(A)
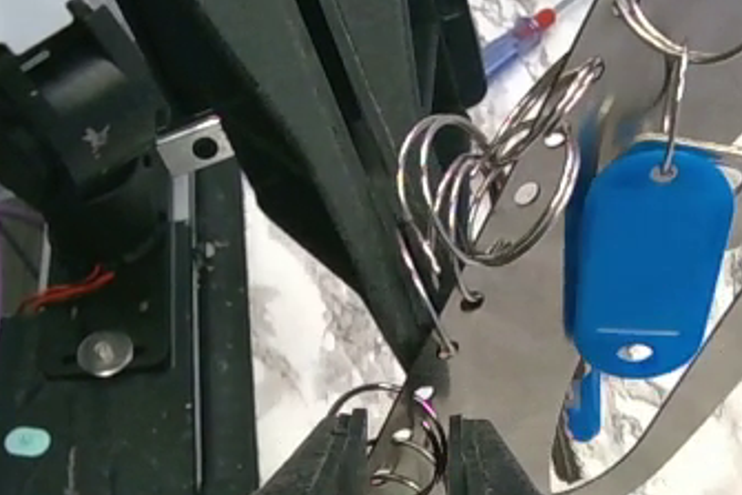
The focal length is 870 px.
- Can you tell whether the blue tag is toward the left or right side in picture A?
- right
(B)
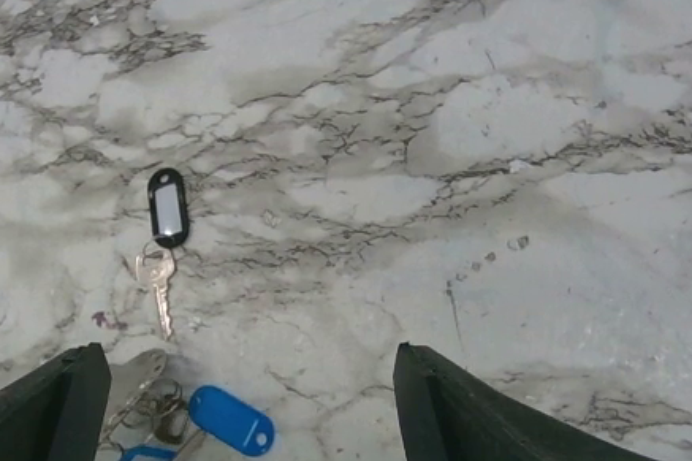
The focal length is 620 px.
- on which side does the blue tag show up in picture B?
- left
